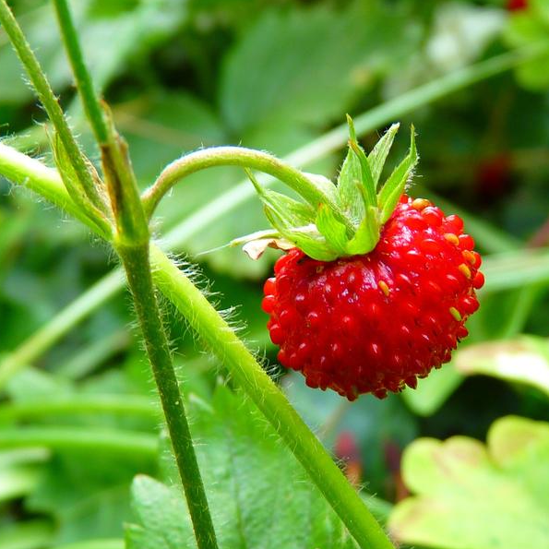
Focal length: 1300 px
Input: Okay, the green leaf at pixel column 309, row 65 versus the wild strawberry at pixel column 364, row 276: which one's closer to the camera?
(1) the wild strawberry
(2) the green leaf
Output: 1
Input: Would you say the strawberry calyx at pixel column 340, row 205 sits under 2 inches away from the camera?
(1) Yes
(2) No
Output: 2
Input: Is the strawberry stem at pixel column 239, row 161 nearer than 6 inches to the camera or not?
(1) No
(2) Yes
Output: 2
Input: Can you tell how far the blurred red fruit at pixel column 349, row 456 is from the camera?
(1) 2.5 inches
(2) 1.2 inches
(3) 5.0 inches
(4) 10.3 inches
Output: 3
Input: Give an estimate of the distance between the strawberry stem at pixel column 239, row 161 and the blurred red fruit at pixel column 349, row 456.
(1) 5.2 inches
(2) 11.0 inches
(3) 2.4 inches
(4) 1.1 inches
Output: 3
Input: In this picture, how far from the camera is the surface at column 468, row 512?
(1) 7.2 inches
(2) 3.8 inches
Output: 2
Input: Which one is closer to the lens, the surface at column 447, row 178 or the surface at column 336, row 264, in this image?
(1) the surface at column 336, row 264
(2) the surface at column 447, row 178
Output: 1
